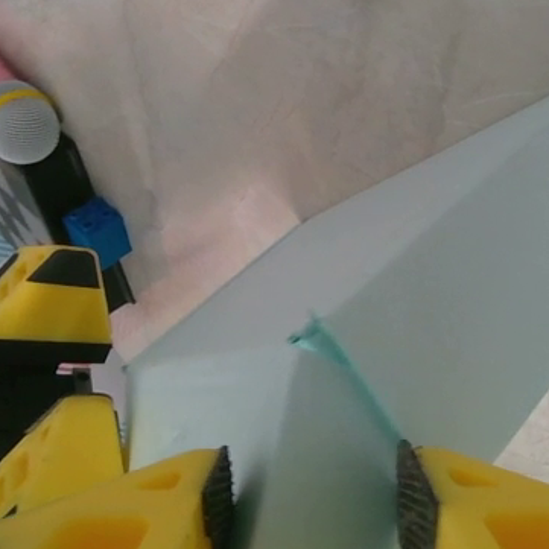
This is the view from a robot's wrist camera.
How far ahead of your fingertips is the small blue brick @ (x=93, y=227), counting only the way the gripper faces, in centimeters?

32.8 centimeters.

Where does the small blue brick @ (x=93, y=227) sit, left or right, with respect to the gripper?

Left.

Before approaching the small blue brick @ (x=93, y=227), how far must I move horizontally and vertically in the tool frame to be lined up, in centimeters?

Left 15.6 centimeters / down 10.2 centimeters.

